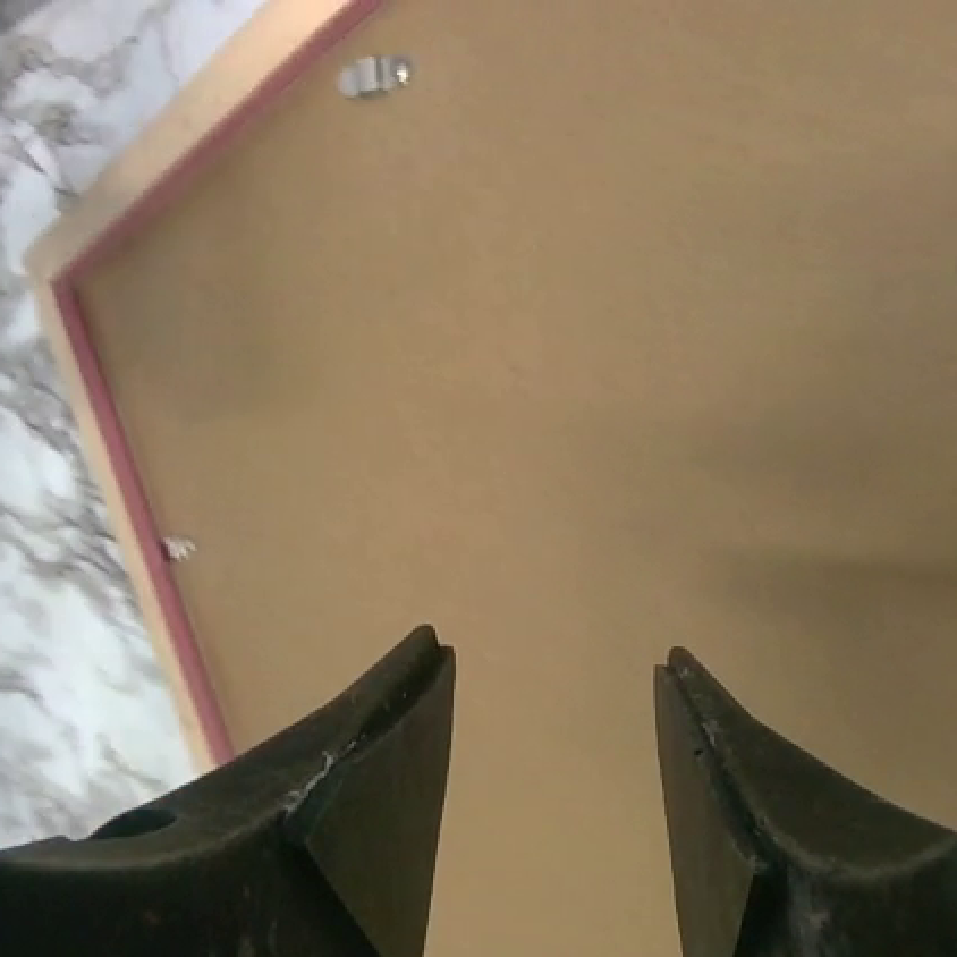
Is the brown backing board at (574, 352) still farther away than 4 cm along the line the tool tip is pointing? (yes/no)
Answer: yes
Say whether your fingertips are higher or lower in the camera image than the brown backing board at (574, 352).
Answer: lower
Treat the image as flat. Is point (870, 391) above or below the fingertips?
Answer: above
